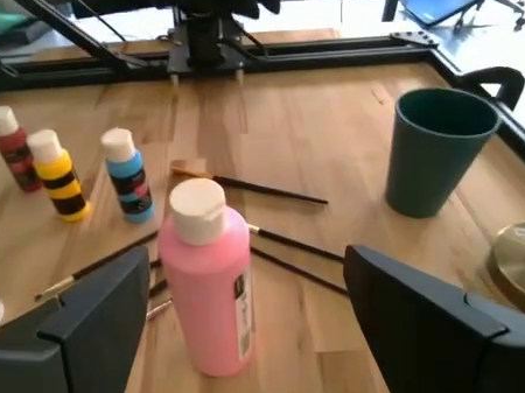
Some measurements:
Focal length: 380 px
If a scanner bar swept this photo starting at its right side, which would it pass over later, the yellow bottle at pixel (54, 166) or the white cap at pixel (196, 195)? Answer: The yellow bottle
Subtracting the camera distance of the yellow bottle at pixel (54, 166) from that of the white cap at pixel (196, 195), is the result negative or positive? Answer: Negative
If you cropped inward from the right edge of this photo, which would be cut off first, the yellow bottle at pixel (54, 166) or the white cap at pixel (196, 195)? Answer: The white cap
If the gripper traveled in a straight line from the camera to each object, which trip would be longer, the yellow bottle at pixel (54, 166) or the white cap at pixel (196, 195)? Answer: The yellow bottle
